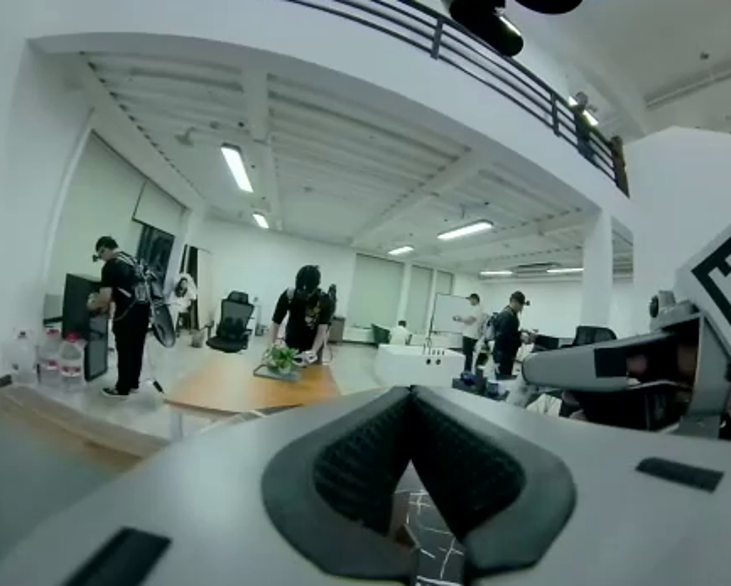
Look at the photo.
<question>Is the distant wooden table at (235, 382) more distant from the camera than 1 m?</question>
<answer>Yes.</answer>
<question>distance from camera to the spot at (412, 135)? Measure in meters. No need to be exact. Answer in a sentence.</question>
<answer>The z-distance from the camera to the spot at (412, 135) is 2.2 m.</answer>
<question>Depth comparison between the spot at (232, 341) and the spot at (475, 129): which is farther? Answer in a sentence.</question>
<answer>From the camera's viewpoint, the farther of the spot at (232, 341) and the spot at (475, 129) is the spot at (232, 341).</answer>
